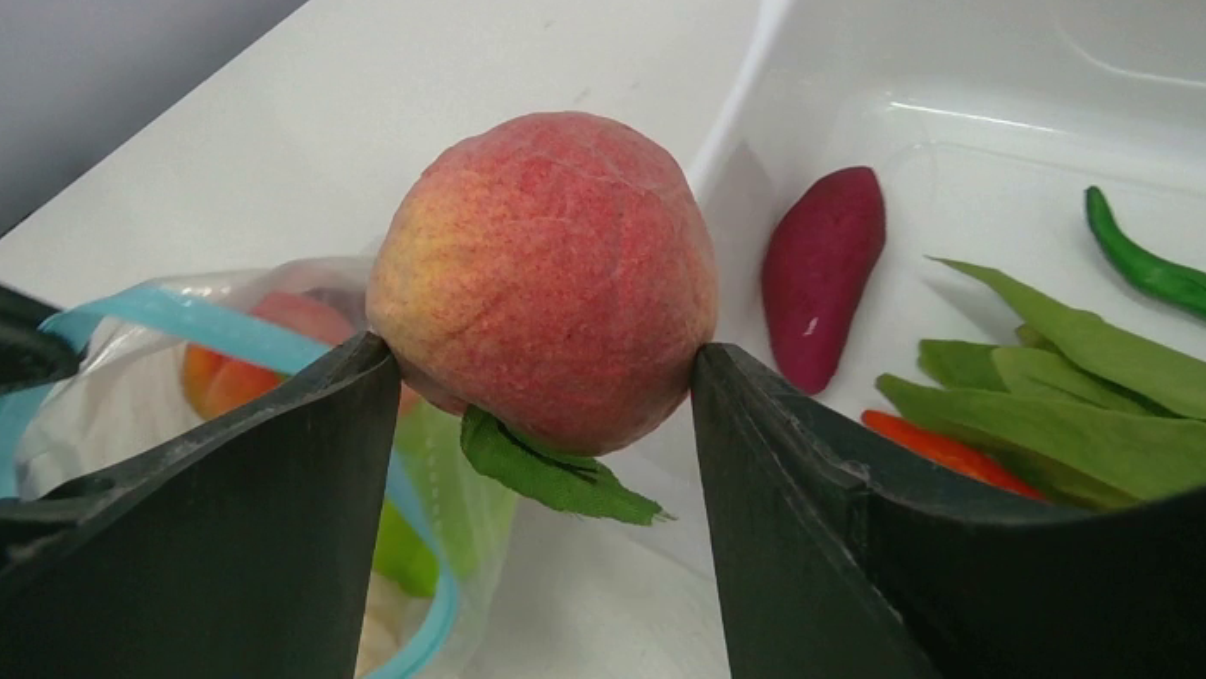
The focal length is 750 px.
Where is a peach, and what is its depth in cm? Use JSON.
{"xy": [548, 278], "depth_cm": 12.6}
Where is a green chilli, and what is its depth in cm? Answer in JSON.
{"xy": [1184, 285], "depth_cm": 32.4}
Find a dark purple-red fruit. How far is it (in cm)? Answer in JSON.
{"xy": [822, 271], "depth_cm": 34.8}
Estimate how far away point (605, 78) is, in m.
0.496
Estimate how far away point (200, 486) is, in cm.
7.7
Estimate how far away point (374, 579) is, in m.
0.292
